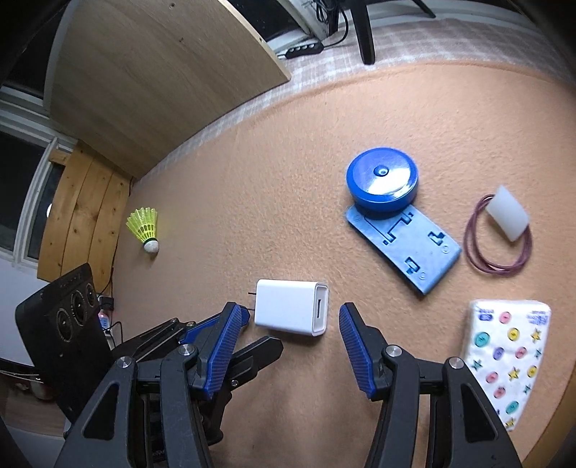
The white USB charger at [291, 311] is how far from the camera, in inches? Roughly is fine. 5
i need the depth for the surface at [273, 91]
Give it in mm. 254
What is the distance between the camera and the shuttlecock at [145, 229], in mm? 319
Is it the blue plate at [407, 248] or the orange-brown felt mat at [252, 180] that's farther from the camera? orange-brown felt mat
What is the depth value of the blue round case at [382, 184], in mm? 128
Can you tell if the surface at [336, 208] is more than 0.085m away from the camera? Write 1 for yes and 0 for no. 1
